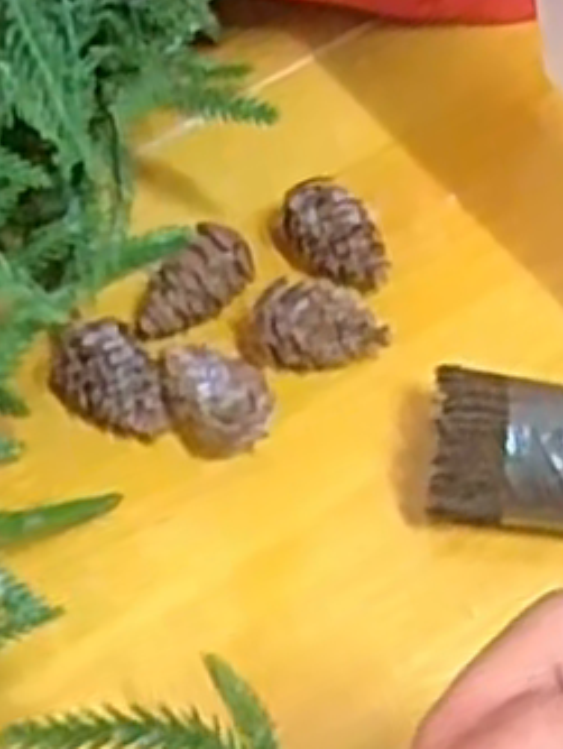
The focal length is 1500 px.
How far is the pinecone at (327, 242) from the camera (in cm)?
41.9
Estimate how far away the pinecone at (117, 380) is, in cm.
39.7
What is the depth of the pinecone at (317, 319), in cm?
40.1
